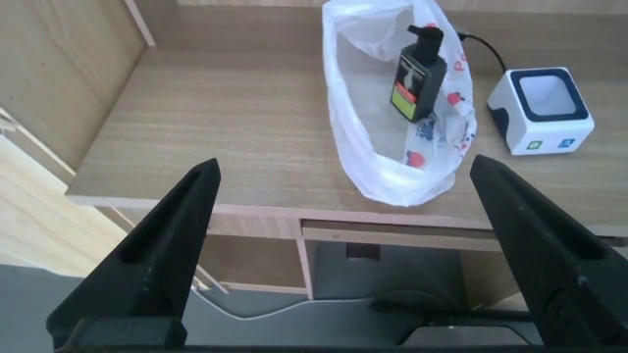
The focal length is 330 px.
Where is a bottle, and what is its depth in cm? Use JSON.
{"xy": [422, 69], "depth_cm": 41.0}
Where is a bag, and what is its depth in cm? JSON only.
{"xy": [387, 175], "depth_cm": 34.1}
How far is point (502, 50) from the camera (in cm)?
58.0
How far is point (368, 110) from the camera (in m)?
0.50
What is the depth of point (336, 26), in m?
0.47
